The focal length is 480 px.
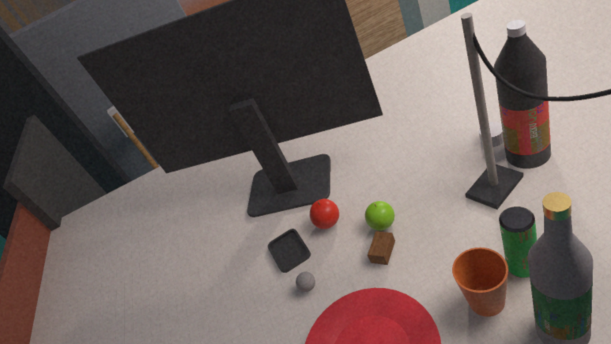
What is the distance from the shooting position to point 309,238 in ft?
3.501

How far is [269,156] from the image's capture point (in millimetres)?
1114

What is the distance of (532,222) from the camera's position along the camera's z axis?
0.737 metres

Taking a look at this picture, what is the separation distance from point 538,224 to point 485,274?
16.3 cm

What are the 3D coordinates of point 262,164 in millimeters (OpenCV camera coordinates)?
(-103, -19, 1132)

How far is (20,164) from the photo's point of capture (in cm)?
144.2

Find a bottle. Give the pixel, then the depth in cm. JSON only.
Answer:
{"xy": [561, 279], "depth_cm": 59.6}

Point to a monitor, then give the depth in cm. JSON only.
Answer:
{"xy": [246, 85], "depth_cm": 101.4}

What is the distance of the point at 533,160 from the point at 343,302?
1.576ft

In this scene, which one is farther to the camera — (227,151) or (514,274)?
(227,151)

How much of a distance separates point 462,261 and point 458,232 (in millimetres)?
151

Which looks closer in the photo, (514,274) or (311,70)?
(514,274)

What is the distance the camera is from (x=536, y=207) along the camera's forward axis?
0.910 meters

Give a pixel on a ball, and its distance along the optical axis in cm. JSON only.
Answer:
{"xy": [305, 281], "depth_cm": 94.0}

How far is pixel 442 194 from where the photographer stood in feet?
3.334

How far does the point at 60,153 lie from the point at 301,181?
40.67 inches

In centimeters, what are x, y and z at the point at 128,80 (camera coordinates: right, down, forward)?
(-38.0, -19.7, 102.0)

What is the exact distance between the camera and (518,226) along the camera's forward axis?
0.740m

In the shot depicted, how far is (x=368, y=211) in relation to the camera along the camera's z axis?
38.83 inches

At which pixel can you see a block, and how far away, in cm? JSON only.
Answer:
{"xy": [381, 247], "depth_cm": 93.9}
